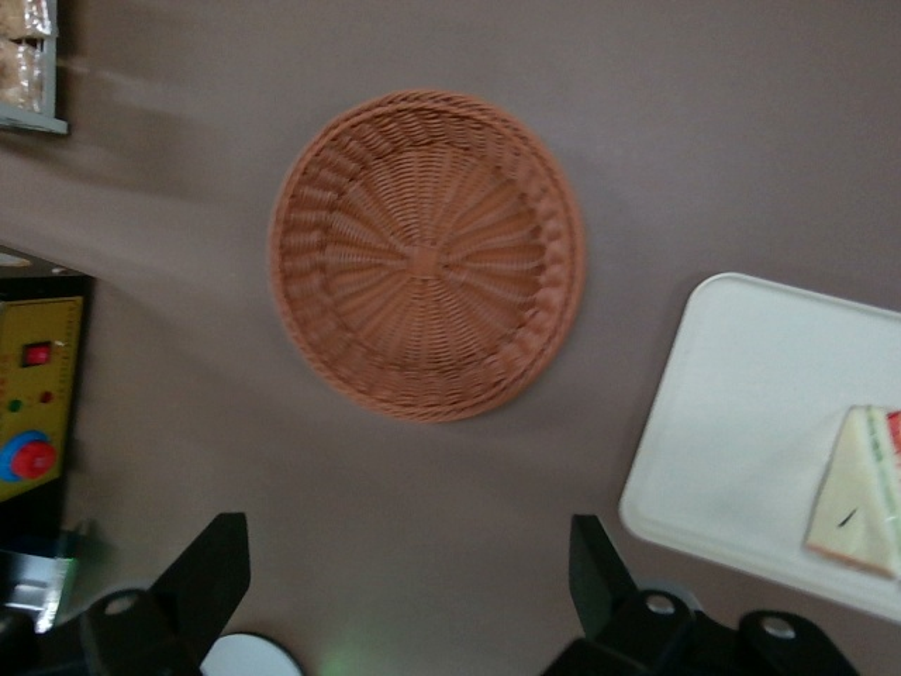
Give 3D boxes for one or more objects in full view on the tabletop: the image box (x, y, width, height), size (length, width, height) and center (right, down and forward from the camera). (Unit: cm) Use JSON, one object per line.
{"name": "brown wicker basket", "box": [270, 90, 314, 331], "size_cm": [28.2, 28.1, 6.0], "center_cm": [-2.3, -7.1, 51.3]}

